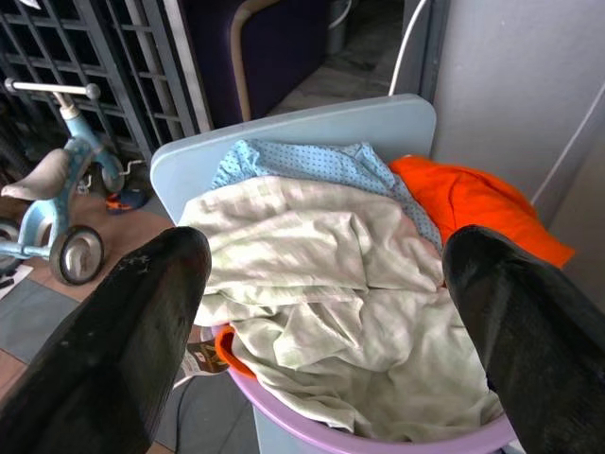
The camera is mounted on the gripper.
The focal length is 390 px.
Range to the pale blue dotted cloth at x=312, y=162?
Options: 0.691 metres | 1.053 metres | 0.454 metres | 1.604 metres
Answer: 0.454 metres
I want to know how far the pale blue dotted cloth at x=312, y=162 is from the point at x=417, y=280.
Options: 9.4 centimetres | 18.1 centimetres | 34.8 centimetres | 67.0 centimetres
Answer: 18.1 centimetres
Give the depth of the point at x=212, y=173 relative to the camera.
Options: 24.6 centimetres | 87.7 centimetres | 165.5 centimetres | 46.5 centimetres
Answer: 46.5 centimetres
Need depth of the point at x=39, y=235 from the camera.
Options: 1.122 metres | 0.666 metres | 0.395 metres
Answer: 1.122 metres
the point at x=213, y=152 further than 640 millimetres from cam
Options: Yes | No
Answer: No
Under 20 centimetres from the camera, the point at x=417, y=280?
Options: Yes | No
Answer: No
